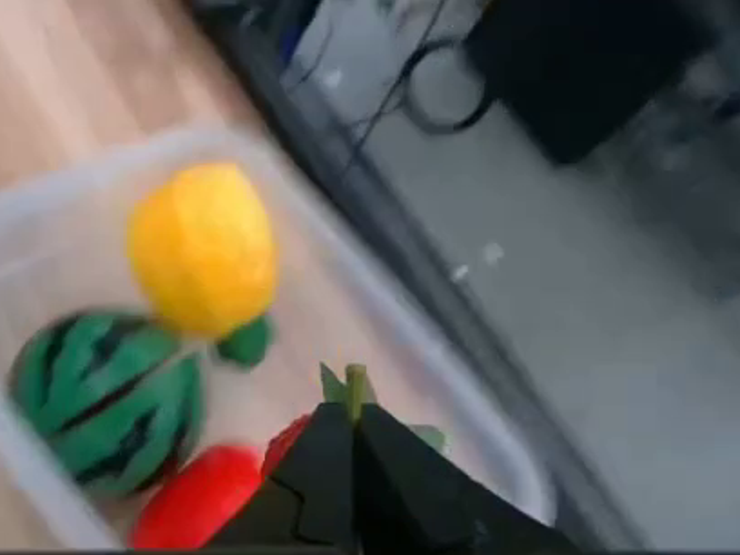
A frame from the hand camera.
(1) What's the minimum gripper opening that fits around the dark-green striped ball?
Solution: approximately 50 mm
